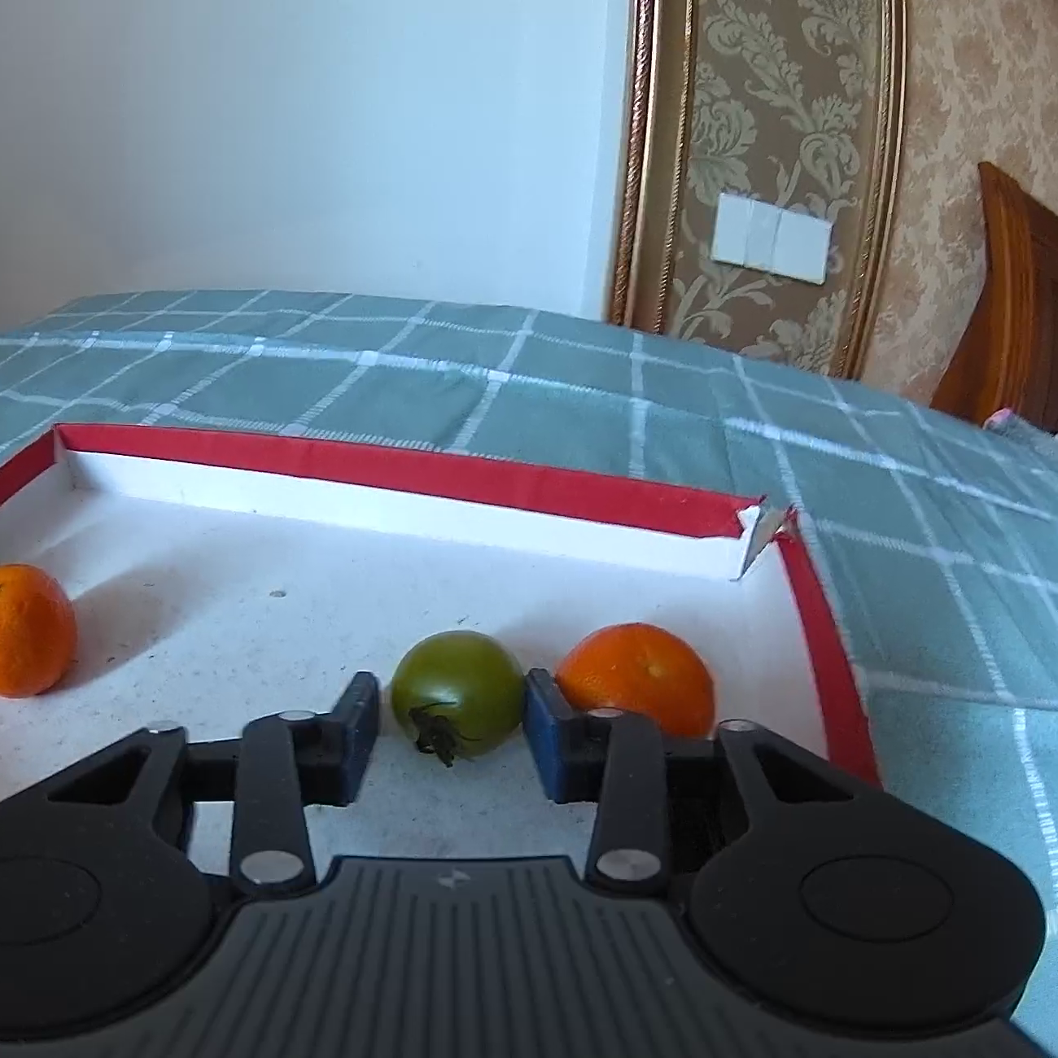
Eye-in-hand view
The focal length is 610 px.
The physical width of the round green tomato at (455, 692) comes out to 0.030 m.
Comparing how far the shallow red cardboard box at (375, 472) and the round green tomato at (455, 692) are from the camera, the farther is the shallow red cardboard box.
The round orange mandarin at (636, 675) lies at a distance from the shallow red cardboard box at (375, 472) of about 0.129 m.
